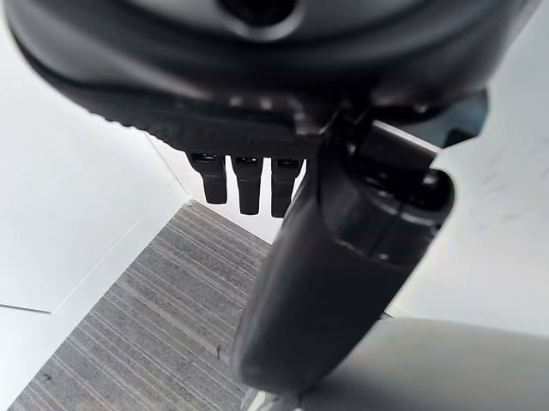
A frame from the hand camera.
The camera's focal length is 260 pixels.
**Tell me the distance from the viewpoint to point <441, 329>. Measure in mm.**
I'd say 98 mm.

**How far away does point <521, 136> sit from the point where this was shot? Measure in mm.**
The depth is 165 mm.

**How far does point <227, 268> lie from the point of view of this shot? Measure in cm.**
Point <227, 268> sits about 75.2 cm away.

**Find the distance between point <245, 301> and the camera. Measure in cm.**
Maybe 70.7 cm.

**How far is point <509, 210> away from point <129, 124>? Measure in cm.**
My estimate is 27.5 cm.

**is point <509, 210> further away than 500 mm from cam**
no

